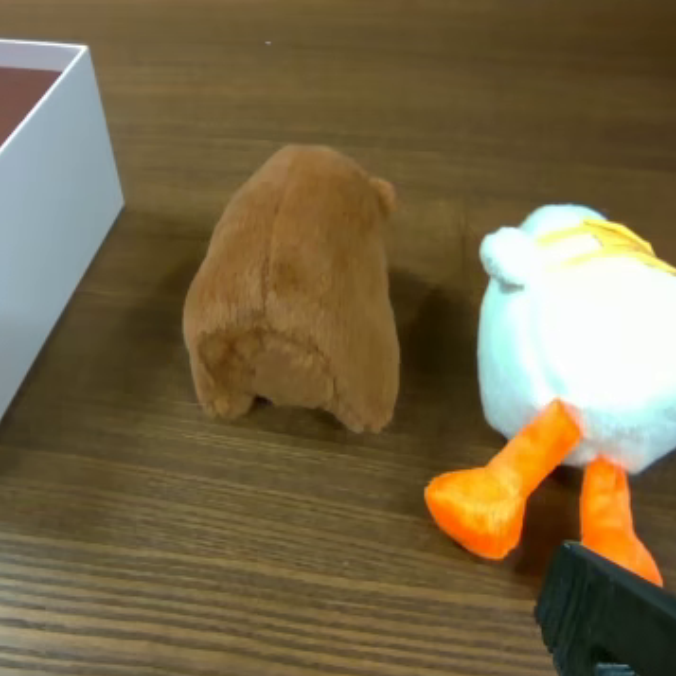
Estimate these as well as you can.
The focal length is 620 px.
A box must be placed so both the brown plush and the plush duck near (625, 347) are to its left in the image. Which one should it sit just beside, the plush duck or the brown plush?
the plush duck

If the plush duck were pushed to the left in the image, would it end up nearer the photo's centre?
yes

